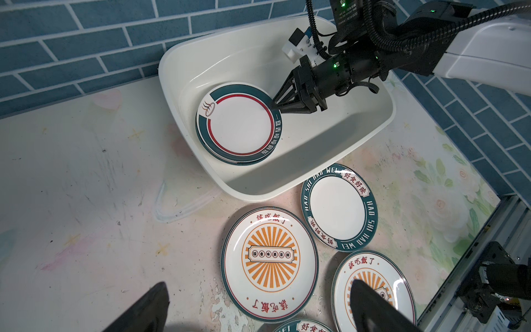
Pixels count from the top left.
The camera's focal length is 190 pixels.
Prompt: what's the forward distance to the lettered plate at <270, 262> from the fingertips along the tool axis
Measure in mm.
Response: 177 mm

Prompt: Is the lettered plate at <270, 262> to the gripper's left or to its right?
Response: right

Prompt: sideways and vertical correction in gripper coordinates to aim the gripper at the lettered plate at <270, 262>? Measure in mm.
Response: right 19 mm, then down 198 mm

